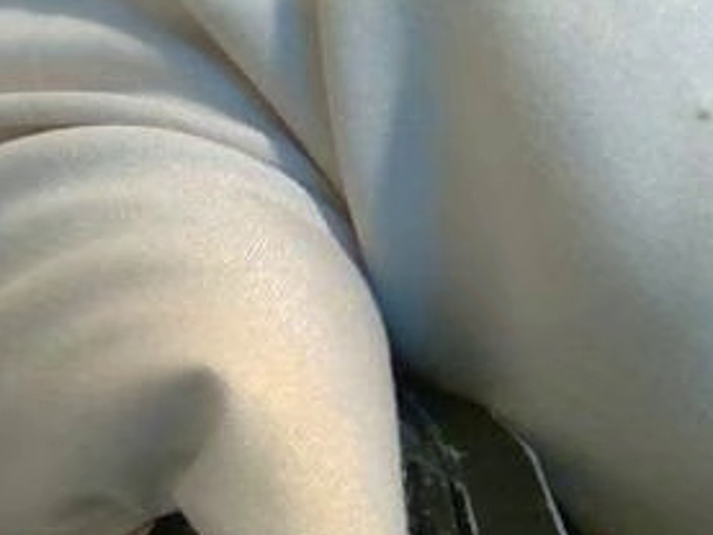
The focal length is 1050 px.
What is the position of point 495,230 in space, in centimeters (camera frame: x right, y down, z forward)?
(1.0, -0.3, 8.0)

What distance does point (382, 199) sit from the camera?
86 millimetres

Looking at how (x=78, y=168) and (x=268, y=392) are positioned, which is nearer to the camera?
(x=268, y=392)

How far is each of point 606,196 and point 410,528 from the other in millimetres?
25

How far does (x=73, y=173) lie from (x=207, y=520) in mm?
38

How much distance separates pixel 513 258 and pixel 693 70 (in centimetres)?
1.7

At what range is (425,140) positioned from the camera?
0.084m

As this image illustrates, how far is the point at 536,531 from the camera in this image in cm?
6.8

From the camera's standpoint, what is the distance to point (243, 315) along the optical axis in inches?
2.75

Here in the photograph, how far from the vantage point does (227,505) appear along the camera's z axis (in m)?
0.062

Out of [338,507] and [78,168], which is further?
[78,168]

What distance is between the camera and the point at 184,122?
95 millimetres

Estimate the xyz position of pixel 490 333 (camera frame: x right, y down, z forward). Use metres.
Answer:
(0.010, 0.005, 0.082)

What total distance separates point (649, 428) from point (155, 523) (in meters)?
0.034

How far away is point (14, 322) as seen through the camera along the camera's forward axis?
8.3 centimetres

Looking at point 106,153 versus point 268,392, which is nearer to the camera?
point 268,392

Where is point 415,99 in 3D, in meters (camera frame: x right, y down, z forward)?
(0.005, -0.013, 0.085)

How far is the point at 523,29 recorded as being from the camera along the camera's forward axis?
7.9cm

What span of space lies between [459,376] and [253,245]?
2.1 cm

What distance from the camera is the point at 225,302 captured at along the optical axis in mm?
71
